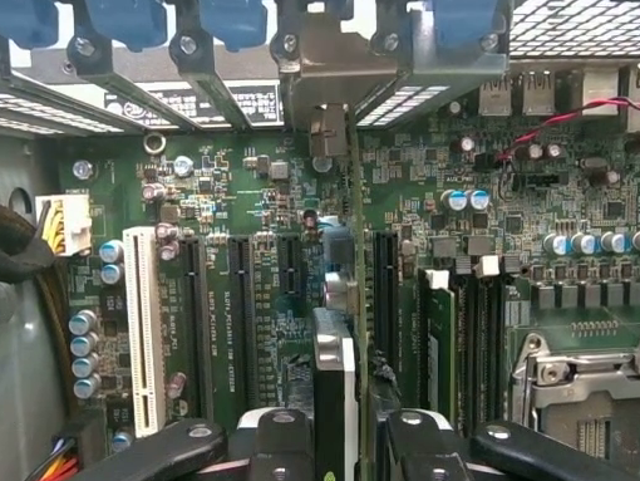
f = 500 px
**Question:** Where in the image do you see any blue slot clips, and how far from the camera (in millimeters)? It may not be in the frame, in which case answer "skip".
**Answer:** [232, 0], 85mm

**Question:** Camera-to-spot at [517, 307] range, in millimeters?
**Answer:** 220

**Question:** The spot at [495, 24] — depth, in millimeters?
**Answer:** 100

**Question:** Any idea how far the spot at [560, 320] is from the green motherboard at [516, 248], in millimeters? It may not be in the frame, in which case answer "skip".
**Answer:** 39

